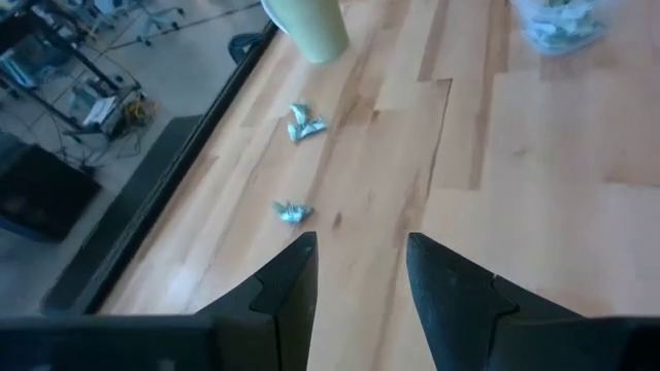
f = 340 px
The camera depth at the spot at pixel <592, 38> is 0.33 meters.
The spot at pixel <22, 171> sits 2.06 meters from the camera.
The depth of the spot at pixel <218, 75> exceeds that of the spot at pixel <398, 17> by 2.18 meters.
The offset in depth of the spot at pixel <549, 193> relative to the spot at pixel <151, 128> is -2.36 meters.
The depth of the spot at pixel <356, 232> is 0.32 meters.
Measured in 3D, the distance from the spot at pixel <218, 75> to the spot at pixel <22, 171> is 1.44 meters.
